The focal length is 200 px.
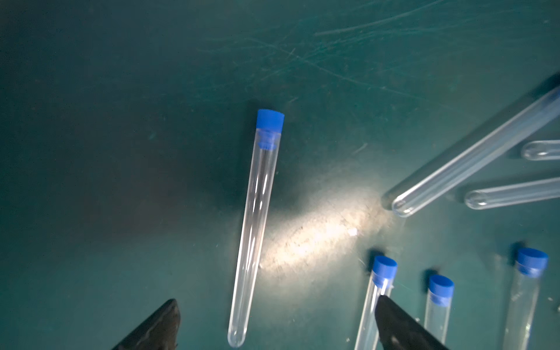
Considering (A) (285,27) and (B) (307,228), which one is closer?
(A) (285,27)

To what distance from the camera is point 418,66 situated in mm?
126

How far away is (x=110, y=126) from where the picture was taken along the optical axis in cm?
11.3

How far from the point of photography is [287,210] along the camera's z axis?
0.455ft

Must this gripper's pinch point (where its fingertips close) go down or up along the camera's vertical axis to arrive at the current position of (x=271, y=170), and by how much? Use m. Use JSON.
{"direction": "up", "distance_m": 0.059}

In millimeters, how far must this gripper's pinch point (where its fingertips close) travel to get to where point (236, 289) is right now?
66

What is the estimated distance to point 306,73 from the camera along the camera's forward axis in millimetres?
119

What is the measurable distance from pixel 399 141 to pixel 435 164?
0.035 metres

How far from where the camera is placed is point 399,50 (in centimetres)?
12.2

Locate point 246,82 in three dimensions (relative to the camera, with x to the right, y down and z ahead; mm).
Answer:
(-18, -56, 116)

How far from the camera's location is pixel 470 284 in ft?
0.590

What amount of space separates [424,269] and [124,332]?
0.803ft

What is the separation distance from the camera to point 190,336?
0.154 m

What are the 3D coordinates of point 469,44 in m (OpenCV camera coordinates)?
(0.124, -0.085, 0.127)

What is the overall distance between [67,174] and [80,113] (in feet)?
0.116

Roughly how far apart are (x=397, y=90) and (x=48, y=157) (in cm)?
21.5

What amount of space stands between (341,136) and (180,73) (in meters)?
0.104

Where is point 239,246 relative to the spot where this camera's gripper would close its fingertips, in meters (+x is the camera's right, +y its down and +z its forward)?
(-0.027, -0.009, 0.045)

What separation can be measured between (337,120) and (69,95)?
0.154 metres

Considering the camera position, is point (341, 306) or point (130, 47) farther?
point (341, 306)

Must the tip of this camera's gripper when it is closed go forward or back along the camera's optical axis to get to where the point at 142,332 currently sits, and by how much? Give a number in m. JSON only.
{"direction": "back", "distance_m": 0.024}

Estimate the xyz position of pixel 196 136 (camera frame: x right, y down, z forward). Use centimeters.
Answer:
(-5.0, -2.7, 12.0)

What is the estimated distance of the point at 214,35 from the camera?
10.9cm

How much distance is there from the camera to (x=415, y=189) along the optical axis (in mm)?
148
